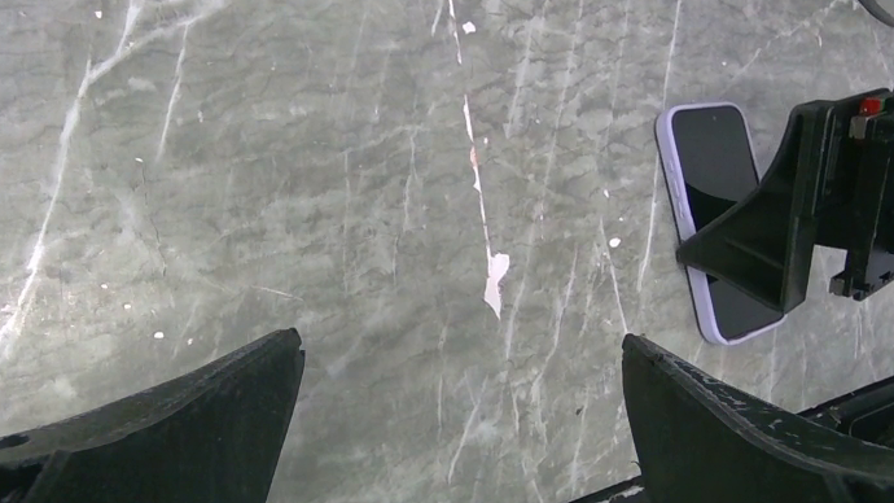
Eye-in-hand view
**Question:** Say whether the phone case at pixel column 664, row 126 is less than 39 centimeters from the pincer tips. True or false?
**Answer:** True

